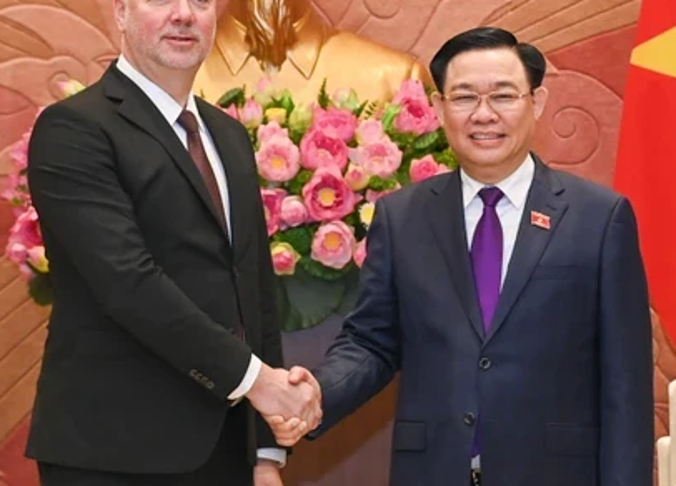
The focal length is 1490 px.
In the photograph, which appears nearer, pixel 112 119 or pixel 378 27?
pixel 112 119

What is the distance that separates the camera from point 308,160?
3268 mm

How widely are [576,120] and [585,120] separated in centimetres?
2

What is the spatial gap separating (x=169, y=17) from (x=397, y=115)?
42.4 inches

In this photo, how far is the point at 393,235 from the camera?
2.44 metres

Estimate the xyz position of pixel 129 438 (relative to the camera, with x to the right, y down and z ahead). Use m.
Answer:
(-0.32, 0.30, 2.28)

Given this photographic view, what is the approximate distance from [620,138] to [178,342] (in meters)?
1.84

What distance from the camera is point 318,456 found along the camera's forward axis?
3.52 m

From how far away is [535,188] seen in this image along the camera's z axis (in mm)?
2363

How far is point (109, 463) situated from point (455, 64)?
831mm

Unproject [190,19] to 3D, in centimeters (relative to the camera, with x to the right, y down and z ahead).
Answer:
(-24, -36, 238)

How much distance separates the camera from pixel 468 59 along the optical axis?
237 cm

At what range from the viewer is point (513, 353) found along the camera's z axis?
227 centimetres

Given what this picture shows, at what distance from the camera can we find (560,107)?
164 inches

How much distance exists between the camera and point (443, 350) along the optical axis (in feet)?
7.59

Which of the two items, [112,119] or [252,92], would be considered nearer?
[112,119]

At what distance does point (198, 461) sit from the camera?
2.31m

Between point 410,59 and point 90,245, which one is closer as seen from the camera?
point 90,245

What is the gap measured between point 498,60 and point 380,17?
1835 millimetres

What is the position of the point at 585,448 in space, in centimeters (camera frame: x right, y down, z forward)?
(38, 31, 228)

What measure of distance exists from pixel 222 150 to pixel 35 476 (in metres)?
1.87
